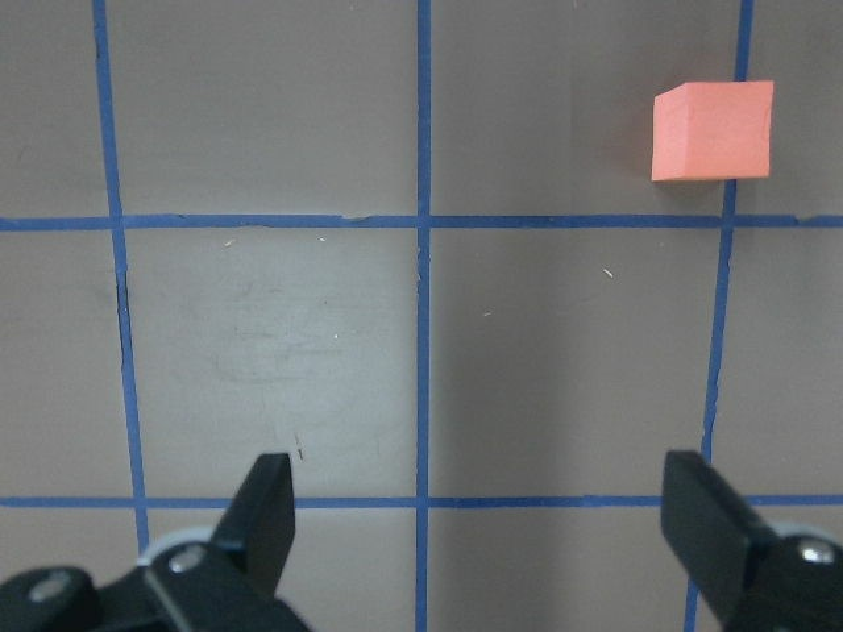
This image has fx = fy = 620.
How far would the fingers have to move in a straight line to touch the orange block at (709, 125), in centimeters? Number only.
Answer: 35.9
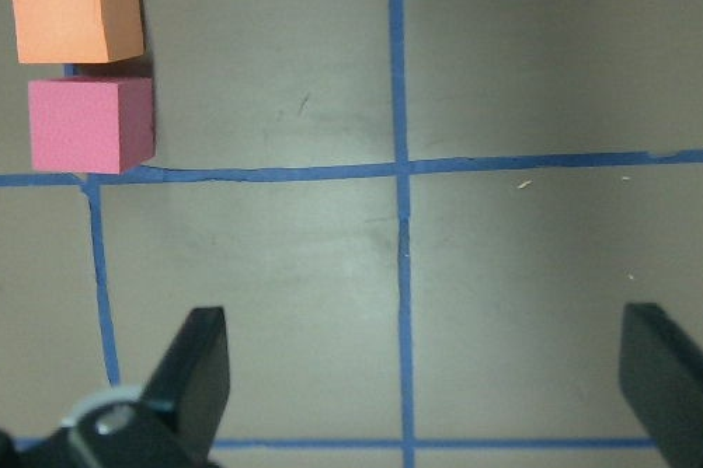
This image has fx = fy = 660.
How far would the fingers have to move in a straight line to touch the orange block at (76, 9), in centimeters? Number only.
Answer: 34.4
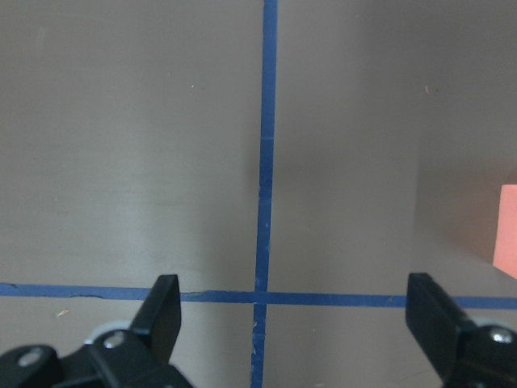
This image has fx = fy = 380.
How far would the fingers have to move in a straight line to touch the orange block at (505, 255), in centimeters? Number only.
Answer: 20.6
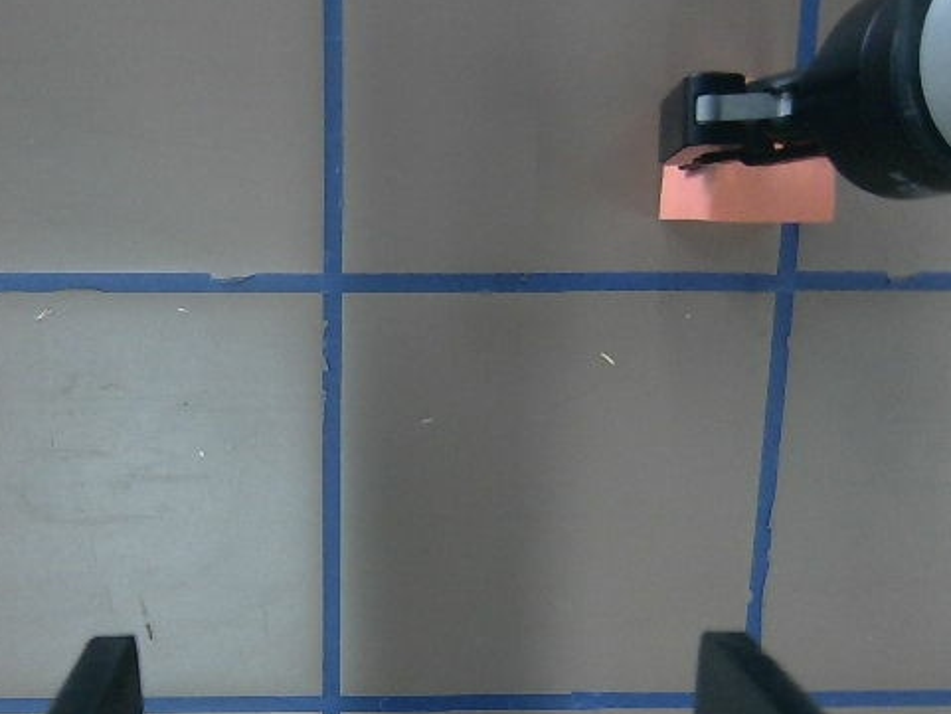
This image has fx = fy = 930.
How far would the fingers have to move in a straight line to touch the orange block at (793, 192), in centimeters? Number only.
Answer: 36.8
